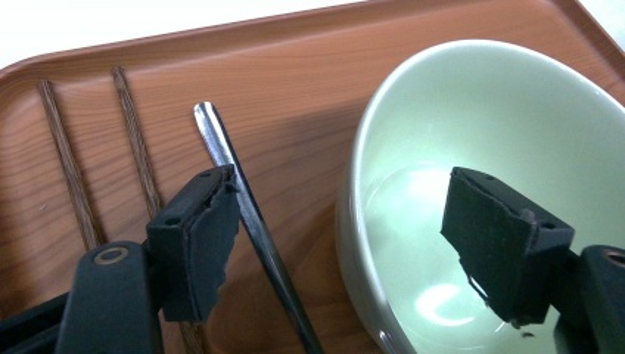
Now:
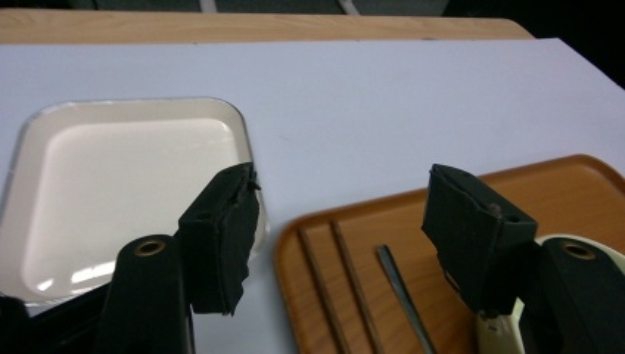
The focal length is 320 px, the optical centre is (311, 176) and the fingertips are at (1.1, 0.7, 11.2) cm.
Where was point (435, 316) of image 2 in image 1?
[286, 207]
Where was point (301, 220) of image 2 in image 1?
[29, 64]
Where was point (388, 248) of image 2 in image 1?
[214, 108]
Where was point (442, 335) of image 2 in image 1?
[293, 235]
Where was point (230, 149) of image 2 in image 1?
out of view
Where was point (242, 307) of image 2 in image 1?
out of view
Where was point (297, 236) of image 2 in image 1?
[39, 98]
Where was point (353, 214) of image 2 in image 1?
[151, 58]
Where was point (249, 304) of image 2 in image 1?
out of view
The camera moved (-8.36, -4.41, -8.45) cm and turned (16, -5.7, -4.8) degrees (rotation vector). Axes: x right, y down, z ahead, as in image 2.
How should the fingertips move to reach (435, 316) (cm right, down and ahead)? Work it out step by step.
In image 1: (286, 207)
Lens distortion: small
With the camera's turn undone = (286, 207) rotated by (-16, 5.7, 4.8) degrees = (311, 301)
Shift in x = 311 - 435 = -124 px
Pixels from centre = 311 - 311 = 0 px
Depth = (focal length * move right - pixels from centre * move ahead) / shift = (320 * (-8.36) - 0 * (-8.45)) / (-124) = (-2675.2 - 0) / (-124) = -2675.2 / (-124) = 21.6 cm
Right of the camera = (x - centre x) * depth / focal length = (435 - 311) * 21.6 / 320 = 8.4 cm
Down from the camera = (y - centre y) * depth / focal length = (316 - 176) * 21.6 / 320 = 9.4 cm
From the fingertips = (right, down, depth) - fingertips = (8.4, 9.4, 21.6) - (1.1, 0.7, 11.2) = (7.3, 8.7, 10.4) cm
Would closing now pinch that exact spot? no
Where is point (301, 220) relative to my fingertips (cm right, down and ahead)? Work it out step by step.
In image 1: (29, 64)
Lens distortion: small
With the camera's turn undone = (29, 64) rotated by (-16, 5.7, 4.8) degrees = (101, 143)
Shift in x = 101 - 301 = -200 px
Pixels from centre = 101 - 311 = -210 px
Depth = (focal length * move right - pixels from centre * move ahead) / shift = (320 * (-8.36) - (-210) * (-8.45)) / (-200) = (-2675.2 - 1774.5) / (-200) = -4449.7 / (-200) = 22.2 cm
Right of the camera = (x - centre x) * depth / focal length = (301 - 311) * 22.2 / 320 = -0.7 cm
Down from the camera = (y - centre y) * depth / focal length = (220 - 176) * 22.2 / 320 = 3.1 cm
From the fingertips = (right, down, depth) - fingertips = (-0.7, 3.1, 22.2) - (1.1, 0.7, 11.2) = (-1.8, 2.4, 11.0) cm
Would closing now pinch that exact spot? no
